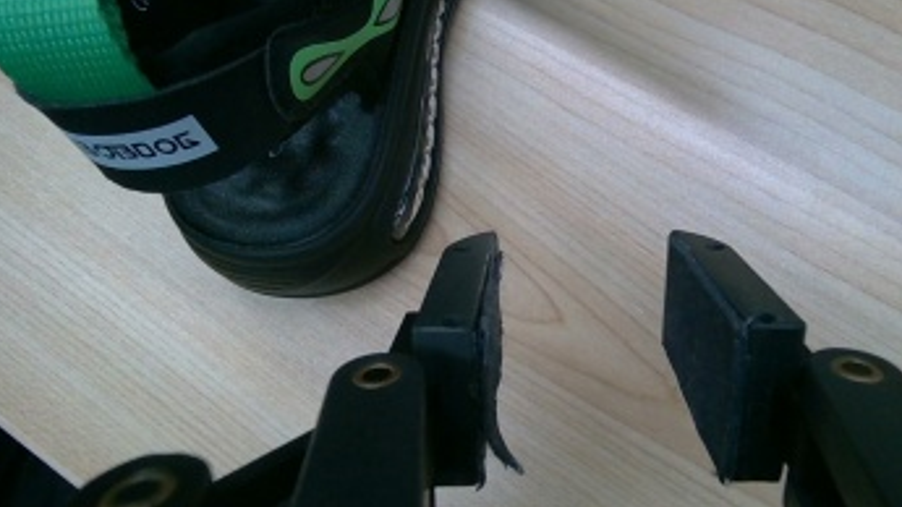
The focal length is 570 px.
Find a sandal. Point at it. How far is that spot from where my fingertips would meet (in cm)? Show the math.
Where the fingertips would meet: at (582, 270), depth: about 11.2 cm
Sandal: at (228, 64), depth: about 9.8 cm
Ahead = object depth - fingertip depth = 9.8 - 11.2 = -1.4 cm
Right of the fingertips: about -6.2 cm
Down from the fingertips: about -3.7 cm
Total distance = sqrt(ahead^2 + right^2 + down^2) = sqrt((-1.4)^2 + (-6.2)^2 + (-3.7)^2) = 7.4 cm
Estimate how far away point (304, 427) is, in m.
0.165
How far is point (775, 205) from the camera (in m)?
0.167
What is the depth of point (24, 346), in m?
0.173
